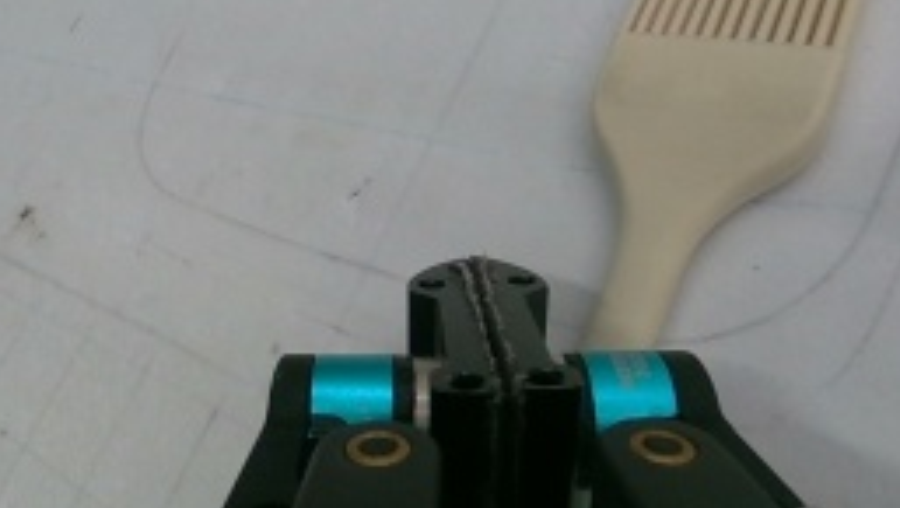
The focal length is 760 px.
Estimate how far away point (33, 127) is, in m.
0.187
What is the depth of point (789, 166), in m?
0.102
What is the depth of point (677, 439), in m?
0.067
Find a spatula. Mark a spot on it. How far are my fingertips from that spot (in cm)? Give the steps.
Where the fingertips would meet: at (453, 340), depth ≈ 11.2 cm
Spatula: at (723, 64), depth ≈ 11.1 cm
Forward = object depth - fingertip depth = 11.1 - 11.2 = -0.1 cm
Right of the fingertips ≈ 4.0 cm
Down from the fingertips ≈ -4.0 cm
Distance = √(forward² + right² + down²) = √((-0.1)² + 4.0² + (-4.0)²) = 5.7 cm
